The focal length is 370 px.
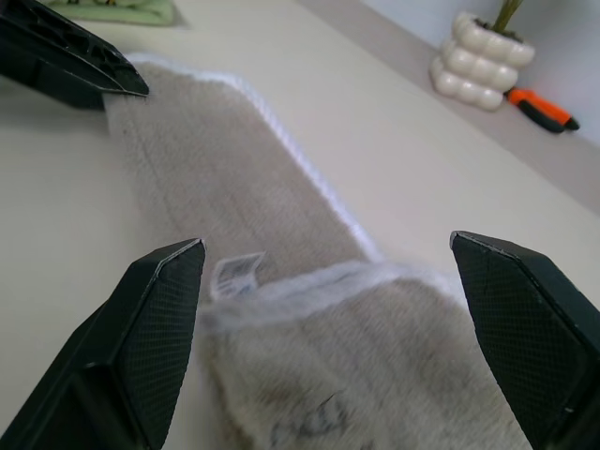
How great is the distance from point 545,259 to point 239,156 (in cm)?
16.2

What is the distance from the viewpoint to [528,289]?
6.9 cm

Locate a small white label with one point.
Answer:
(233, 271)

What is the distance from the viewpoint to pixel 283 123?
0.828ft

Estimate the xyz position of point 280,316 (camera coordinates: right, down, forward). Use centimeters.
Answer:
(-0.5, 3.3, 13.2)

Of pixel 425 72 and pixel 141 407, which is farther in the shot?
pixel 425 72

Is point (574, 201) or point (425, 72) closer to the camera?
point (574, 201)

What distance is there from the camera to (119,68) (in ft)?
0.649

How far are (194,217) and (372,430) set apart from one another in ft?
0.356

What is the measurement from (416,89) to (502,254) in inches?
14.68

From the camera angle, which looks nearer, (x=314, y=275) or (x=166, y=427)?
(x=166, y=427)

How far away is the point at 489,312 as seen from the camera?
0.269 feet

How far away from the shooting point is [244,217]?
0.171 metres

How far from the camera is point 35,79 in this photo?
17.3 centimetres

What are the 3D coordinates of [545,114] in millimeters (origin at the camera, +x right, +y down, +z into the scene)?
(295, -130, 431)

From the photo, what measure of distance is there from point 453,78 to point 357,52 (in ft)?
0.379

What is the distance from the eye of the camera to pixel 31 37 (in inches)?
6.29

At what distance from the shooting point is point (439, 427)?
11.0 cm
